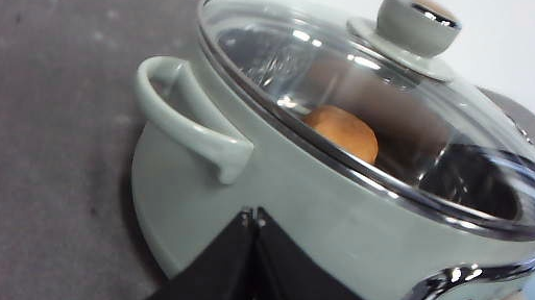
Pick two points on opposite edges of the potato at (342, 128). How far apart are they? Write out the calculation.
Real size ≈ 5.2 cm
Edge pixels: (314, 111), (377, 150)
Size in pixels = √((377 − 314)² + (150 − 111)²) = 74 px
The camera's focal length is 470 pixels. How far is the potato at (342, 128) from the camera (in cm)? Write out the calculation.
Depth = focal length × real size / size in pixels = 470 × 5.2 / 74 = 33.0 cm
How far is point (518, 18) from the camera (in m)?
0.935
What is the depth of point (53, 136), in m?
0.344
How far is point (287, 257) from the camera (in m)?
0.099
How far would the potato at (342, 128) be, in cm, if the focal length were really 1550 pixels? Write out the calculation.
Depth = focal length × real size / size in pixels = 1550 × 5.2 / 74 = 108.9 cm
